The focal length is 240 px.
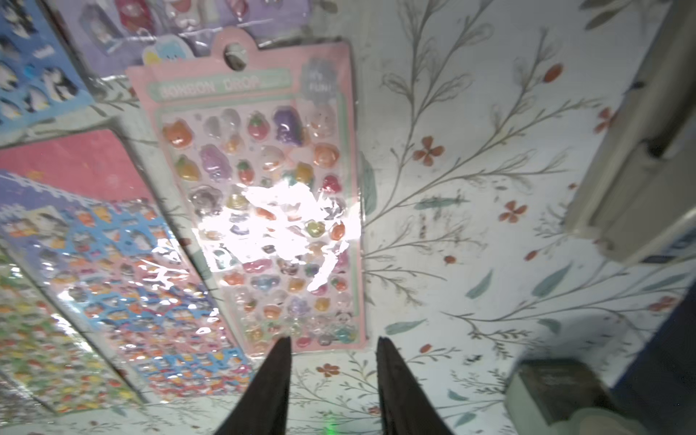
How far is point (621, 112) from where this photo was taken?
11.2 cm

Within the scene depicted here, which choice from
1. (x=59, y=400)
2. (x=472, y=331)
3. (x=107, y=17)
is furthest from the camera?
(x=59, y=400)

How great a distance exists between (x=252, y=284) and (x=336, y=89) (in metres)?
0.12

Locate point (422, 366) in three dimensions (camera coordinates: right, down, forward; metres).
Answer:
(0.072, 0.120, 0.205)

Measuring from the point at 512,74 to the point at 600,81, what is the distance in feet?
0.13

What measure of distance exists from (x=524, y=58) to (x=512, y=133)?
0.03 metres

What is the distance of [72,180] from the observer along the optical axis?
0.421 feet

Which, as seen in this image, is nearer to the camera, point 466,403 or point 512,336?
point 512,336

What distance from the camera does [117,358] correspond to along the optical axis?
0.656ft

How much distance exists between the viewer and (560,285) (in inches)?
6.41

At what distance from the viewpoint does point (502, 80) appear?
0.349 feet

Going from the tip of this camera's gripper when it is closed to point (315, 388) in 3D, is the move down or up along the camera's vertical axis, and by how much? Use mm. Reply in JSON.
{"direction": "down", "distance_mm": 98}

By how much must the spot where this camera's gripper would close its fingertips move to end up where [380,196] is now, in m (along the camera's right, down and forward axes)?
(0.023, -0.059, 0.037)

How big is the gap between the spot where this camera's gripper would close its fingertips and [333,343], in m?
0.11

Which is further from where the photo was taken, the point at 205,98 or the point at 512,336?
the point at 512,336

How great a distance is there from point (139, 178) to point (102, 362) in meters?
0.18

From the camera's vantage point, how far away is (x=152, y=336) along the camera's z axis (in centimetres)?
18.8

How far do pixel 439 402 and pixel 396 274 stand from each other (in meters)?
0.10

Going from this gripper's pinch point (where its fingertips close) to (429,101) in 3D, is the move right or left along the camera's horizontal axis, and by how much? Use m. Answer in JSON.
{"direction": "right", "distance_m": 0.041}

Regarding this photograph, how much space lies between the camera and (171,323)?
17.9 centimetres

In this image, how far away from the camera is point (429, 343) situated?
0.19 meters

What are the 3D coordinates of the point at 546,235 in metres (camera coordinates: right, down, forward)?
(0.124, 0.012, 0.144)

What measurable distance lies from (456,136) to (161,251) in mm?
178

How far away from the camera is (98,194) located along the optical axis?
132 mm

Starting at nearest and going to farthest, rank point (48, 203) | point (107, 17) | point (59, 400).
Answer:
point (107, 17), point (48, 203), point (59, 400)

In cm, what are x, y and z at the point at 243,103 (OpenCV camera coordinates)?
(-4.3, -4.7, 11.1)

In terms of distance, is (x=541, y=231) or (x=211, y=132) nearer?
(x=211, y=132)
